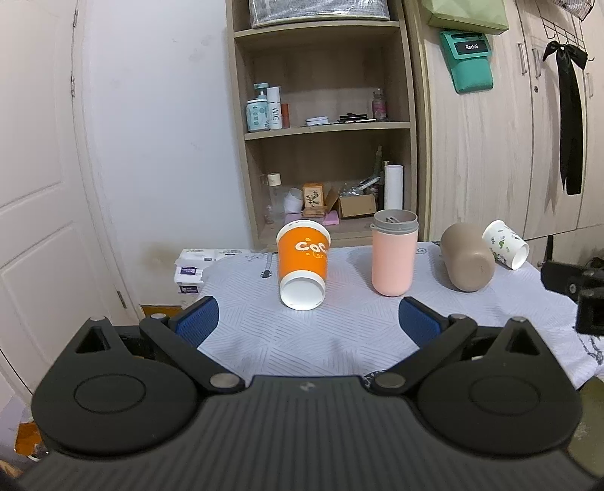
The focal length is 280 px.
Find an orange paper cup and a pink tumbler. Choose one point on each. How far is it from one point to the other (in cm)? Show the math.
Orange paper cup: at (303, 266), depth: about 36.1 cm
Pink tumbler: at (393, 254), depth: about 34.4 cm
Difference in the image plane: about 11.5 cm
Depth difference = 36.1 - 34.4 = 1.7 cm
Straight-line distance = sqrt(difference in the image plane^2 + depth difference^2) = sqrt(11.5^2 + 1.7^2) = 11.6 cm
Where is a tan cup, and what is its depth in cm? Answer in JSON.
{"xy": [467, 257], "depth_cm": 33.7}
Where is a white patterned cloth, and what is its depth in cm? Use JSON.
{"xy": [340, 332], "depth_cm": 31.9}
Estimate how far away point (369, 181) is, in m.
0.95
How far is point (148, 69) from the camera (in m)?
0.91
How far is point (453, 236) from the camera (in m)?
0.39
